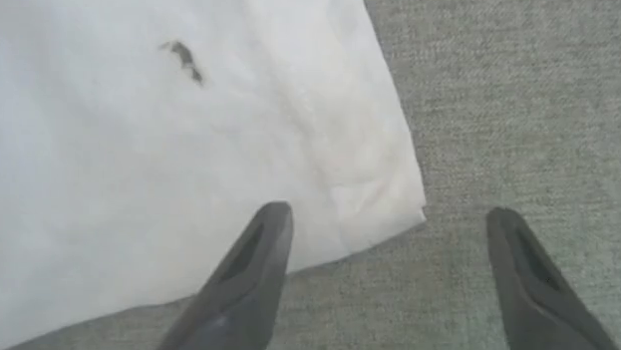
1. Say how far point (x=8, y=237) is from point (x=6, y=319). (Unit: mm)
19 mm
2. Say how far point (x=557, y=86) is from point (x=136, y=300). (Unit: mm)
105 mm
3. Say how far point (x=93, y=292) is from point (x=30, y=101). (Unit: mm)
48 mm
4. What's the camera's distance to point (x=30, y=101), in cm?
12.5 cm
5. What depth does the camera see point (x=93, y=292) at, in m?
0.119 m
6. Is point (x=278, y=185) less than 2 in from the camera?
no
